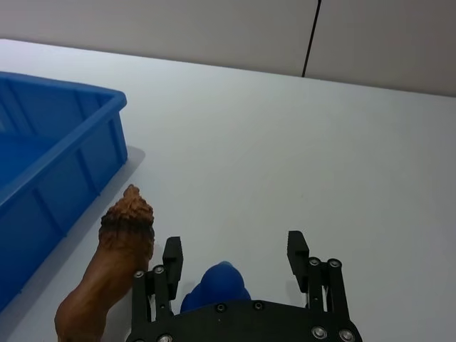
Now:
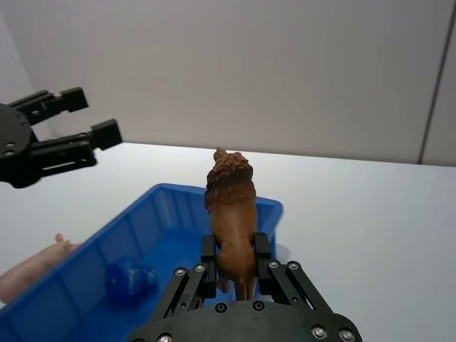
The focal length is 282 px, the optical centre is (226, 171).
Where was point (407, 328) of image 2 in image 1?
[242, 220]
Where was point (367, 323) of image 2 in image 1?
[205, 218]
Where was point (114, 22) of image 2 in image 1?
out of view
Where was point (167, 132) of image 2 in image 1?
[26, 24]
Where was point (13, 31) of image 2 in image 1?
out of view
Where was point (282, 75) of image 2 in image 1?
out of view
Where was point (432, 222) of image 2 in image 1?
[296, 128]
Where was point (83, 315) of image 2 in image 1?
out of view
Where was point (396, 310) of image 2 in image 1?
[238, 205]
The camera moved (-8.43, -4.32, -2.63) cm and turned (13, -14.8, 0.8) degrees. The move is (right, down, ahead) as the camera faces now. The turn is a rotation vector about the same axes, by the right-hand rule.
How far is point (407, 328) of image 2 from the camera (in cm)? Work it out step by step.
Match in image 1: (242, 220)
Lens distortion: small
Without the rotation = (242, 220) rotated by (-13, 14.8, -0.8) degrees = (323, 294)
Disparity in x = 323 − 407 = -84 px
Pixels from centre = 323 − 226 = 97 px
Depth = (focal length × move right − pixels from centre × move ahead) / disparity = (282 × (-8.43) − 97 × (-2.63)) / (-84) = (-2377.26 − (-255.11)) / (-84) = -2122.15 / (-84) = 25.3 cm
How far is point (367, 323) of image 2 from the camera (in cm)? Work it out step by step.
Match in image 1: (205, 218)
Lens distortion: small
Without the rotation = (205, 218) rotated by (-13, 14.8, -0.8) degrees = (281, 289)
Disparity in x = 281 − 367 = -86 px
Pixels from centre = 281 − 226 = 55 px
Depth = (focal length × move right − pixels from centre × move ahead) / disparity = (282 × (-8.43) − 55 × (-2.63)) / (-86) = (-2377.26 − (-144.65)) / (-86) = -2232.61 / (-86) = 26.0 cm
